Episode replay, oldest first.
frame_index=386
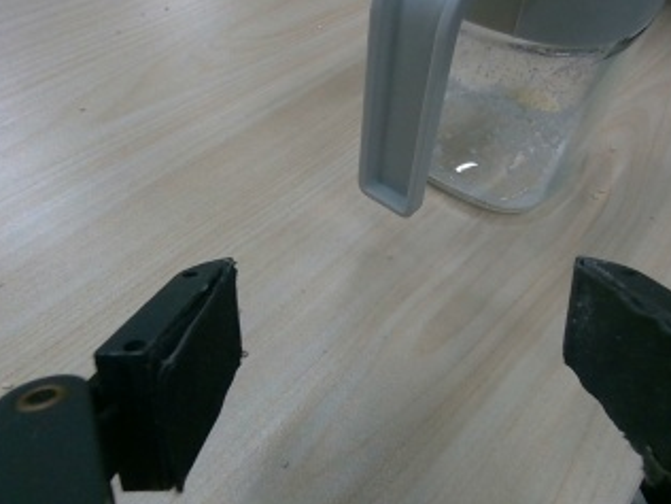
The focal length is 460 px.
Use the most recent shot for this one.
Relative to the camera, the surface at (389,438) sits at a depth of 12.7 centimetres.
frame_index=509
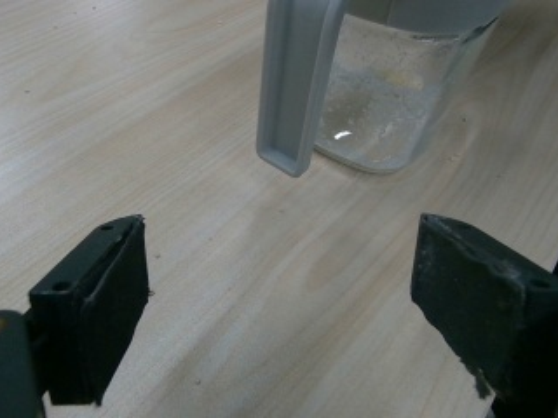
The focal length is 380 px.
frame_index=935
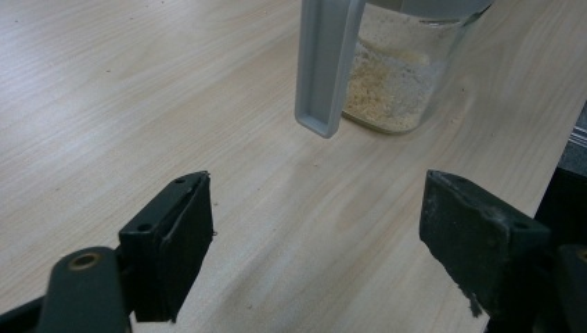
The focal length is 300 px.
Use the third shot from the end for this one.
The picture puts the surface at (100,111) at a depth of 22.0 centimetres.
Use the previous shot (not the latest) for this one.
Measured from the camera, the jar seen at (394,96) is 14.9 centimetres away.
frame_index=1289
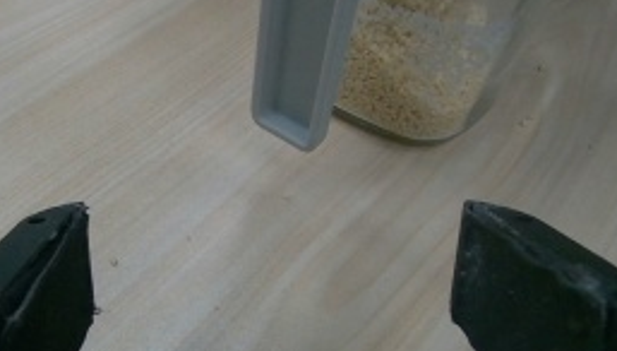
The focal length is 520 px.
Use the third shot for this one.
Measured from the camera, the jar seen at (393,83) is 14.6 centimetres away.
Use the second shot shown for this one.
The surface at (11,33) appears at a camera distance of 23.9 centimetres.
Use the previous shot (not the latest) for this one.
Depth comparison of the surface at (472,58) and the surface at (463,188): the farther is the surface at (472,58).
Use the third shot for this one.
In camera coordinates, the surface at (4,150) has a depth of 16.5 centimetres.
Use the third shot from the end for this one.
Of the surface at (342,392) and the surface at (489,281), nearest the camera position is the surface at (489,281).
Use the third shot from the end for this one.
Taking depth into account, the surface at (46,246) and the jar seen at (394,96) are 15.0 centimetres apart.
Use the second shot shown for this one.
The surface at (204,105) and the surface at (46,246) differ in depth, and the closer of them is the surface at (46,246).
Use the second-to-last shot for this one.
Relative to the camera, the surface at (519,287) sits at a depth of 6.3 centimetres.
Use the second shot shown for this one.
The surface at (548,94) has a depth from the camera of 23.0 centimetres.
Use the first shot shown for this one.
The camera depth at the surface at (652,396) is 6.7 centimetres.
